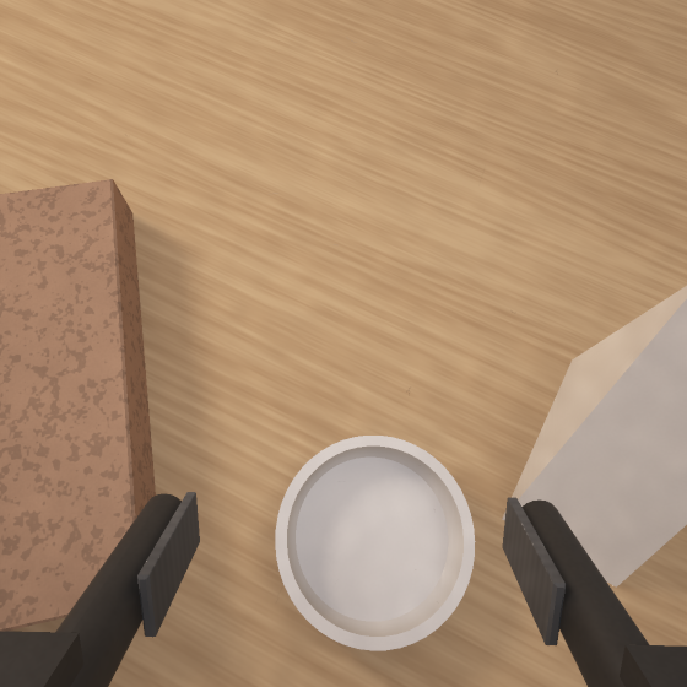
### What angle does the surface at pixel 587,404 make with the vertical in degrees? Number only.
0

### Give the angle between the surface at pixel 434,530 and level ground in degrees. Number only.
0

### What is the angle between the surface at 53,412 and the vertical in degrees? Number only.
90

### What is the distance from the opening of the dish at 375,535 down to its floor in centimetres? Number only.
1.1

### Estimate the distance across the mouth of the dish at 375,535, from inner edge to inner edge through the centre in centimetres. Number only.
5.7

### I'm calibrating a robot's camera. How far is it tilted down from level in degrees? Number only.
70

